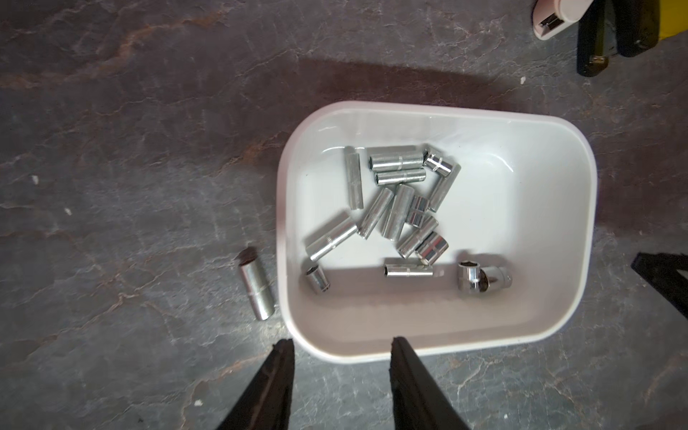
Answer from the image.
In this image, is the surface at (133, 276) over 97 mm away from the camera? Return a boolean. True
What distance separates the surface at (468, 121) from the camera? 171 mm
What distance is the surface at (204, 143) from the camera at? 198 mm
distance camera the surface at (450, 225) 240 mm
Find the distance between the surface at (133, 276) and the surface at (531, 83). 404 mm
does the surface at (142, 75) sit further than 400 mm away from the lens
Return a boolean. False
